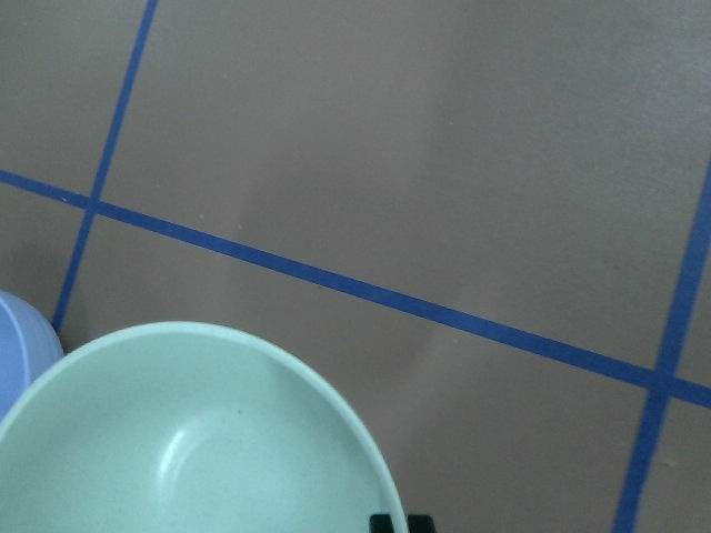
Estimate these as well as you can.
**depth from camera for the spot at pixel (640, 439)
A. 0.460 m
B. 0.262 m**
B.

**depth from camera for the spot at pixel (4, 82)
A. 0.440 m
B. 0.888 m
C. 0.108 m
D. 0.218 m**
A.

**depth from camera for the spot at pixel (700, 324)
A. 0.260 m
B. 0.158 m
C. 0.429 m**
A.

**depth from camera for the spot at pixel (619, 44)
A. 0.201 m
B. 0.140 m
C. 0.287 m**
C.

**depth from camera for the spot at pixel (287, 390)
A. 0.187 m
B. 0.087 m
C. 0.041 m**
A.

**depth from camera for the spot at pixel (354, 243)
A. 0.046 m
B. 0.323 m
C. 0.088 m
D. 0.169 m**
B.

